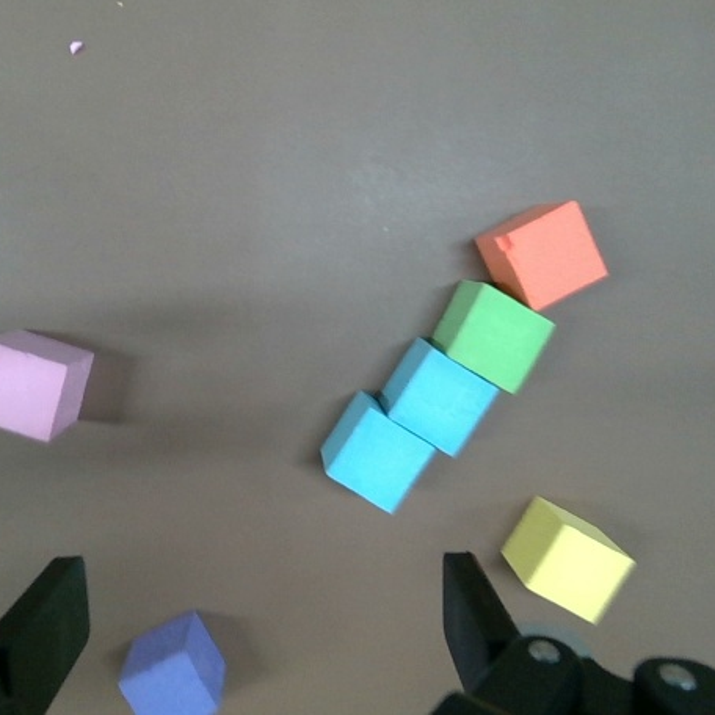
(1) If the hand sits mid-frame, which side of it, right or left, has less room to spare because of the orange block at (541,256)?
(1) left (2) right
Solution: 2
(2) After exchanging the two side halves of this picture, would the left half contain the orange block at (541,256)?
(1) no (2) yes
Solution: 2
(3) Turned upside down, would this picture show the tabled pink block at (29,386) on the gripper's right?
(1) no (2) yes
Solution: 2
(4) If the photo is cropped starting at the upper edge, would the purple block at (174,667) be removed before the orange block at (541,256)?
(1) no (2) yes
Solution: 1
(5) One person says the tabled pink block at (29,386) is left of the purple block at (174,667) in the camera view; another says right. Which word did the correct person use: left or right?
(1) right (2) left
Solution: 2
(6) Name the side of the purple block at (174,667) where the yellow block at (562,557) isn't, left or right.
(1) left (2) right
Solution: 1
